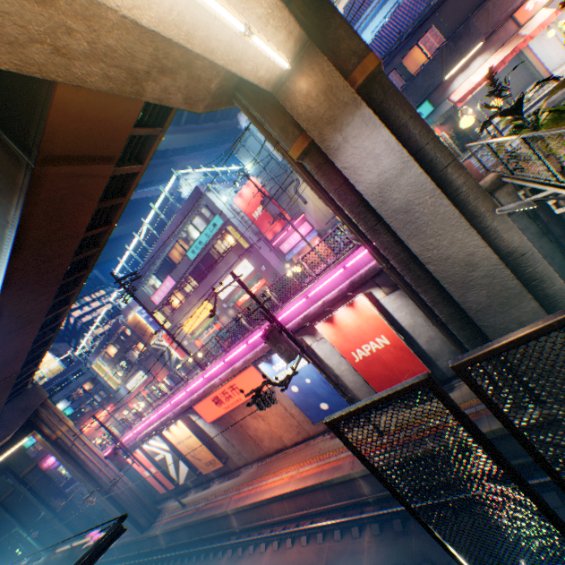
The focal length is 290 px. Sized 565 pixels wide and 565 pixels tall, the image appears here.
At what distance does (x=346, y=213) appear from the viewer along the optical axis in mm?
9116

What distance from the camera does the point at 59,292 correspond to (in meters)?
15.2

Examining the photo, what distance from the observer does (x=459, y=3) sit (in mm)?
15812

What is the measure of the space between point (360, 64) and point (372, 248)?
17.1 feet

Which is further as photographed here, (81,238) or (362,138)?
(81,238)

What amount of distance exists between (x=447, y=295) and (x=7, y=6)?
10.6m

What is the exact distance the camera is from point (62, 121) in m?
5.80

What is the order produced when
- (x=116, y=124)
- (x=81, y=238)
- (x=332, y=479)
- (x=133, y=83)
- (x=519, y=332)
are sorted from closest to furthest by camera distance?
(x=519, y=332)
(x=133, y=83)
(x=116, y=124)
(x=81, y=238)
(x=332, y=479)

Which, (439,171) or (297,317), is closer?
(439,171)

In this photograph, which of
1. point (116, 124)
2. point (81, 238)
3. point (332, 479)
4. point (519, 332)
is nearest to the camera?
point (519, 332)

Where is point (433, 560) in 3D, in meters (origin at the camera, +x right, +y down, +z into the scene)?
(4.73, 8.67, 8.91)

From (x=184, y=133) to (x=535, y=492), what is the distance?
4266 cm

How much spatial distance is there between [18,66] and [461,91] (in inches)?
816

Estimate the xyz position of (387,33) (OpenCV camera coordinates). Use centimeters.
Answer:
(613, -1456, 1685)

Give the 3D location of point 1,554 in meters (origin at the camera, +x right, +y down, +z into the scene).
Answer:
(-57.06, 55.27, 57.79)

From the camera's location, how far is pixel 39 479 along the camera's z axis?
31.0 meters

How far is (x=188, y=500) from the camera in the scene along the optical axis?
2268 cm

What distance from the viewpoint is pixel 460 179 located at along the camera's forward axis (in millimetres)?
7650

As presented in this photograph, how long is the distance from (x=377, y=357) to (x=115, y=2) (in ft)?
41.7

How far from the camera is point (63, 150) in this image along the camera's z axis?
6.36 meters

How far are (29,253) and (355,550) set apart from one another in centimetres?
1526

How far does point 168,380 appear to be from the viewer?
1609 inches

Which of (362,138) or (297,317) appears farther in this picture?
(297,317)
